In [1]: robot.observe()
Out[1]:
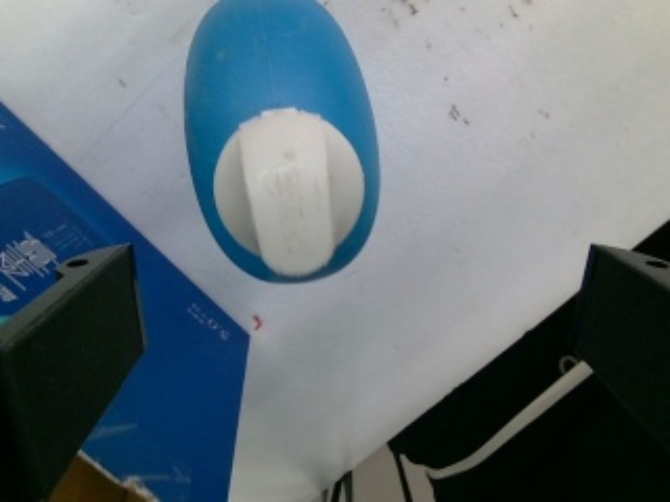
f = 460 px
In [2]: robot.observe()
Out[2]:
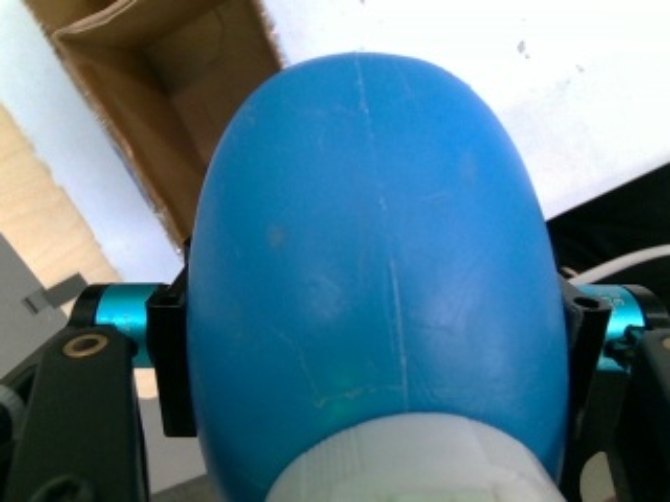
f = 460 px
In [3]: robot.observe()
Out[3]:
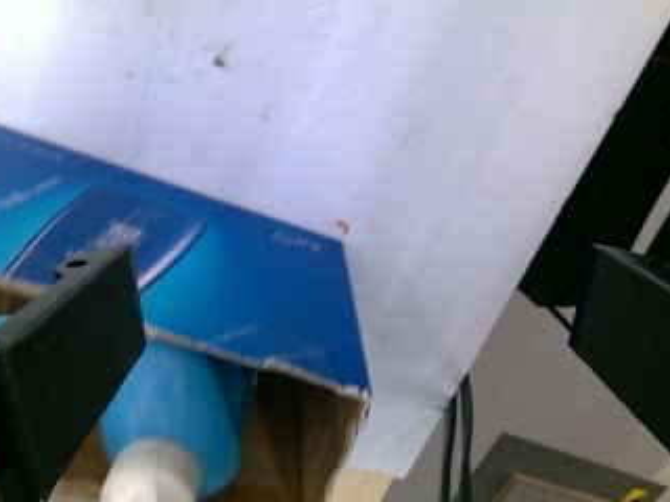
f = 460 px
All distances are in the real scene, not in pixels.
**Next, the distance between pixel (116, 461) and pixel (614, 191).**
Approximately 43.1 cm.

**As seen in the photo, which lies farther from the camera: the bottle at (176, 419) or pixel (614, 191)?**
Pixel (614, 191).

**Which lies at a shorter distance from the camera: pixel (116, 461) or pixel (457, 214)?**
Pixel (116, 461).

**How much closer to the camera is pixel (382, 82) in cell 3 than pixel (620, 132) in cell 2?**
13.9 cm.

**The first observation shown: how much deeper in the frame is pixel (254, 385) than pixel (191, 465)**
Approximately 15.3 cm.

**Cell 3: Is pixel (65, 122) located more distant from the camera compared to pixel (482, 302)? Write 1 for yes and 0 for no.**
0

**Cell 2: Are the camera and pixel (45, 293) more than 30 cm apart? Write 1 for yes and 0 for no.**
1

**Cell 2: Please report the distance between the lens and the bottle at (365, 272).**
Approximately 6.6 cm.

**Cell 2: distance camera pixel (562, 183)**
Approximately 44.3 cm.

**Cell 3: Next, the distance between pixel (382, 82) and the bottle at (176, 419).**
Approximately 22.9 cm.

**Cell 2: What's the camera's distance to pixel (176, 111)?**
Approximately 37.8 cm.

